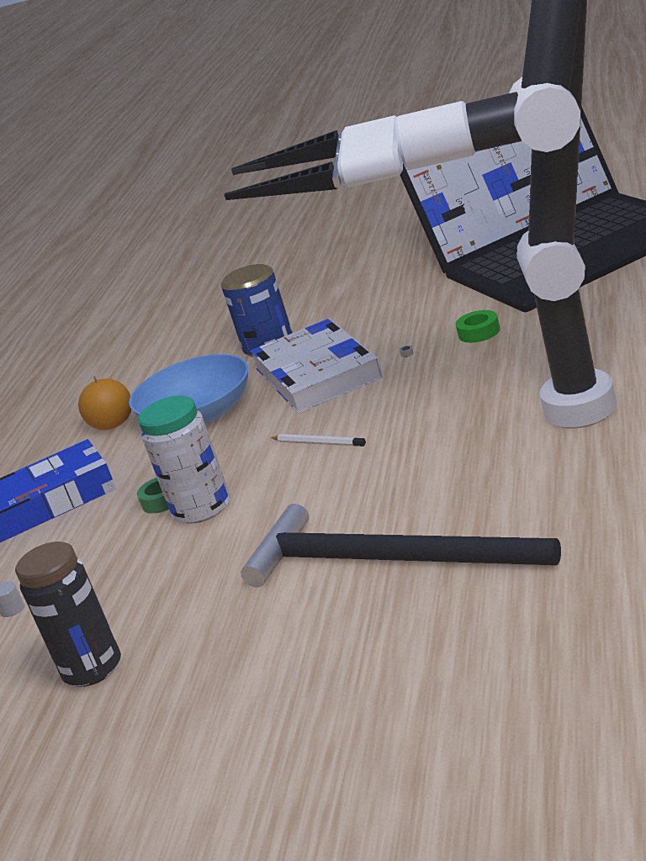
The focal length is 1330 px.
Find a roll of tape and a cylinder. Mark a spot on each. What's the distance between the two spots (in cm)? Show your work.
Roll of tape: pixel (478, 326), depth ~ 168.3 cm
Cylinder: pixel (10, 599), depth ~ 140.8 cm
Difference across the image ~ 61.2 cm
Depth difference = 168.3 - 140.8 = 27.5 cm
Distance = sqrt(difference across the image**2 + depth difference**2) = sqrt(61.2**2 + 27.5**2) = 67.1 cm
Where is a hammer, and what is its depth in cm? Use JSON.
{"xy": [389, 547], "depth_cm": 129.8}
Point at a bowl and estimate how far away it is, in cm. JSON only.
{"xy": [197, 384], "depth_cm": 177.1}
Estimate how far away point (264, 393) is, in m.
1.728
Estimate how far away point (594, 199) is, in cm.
196.1
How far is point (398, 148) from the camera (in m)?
1.275
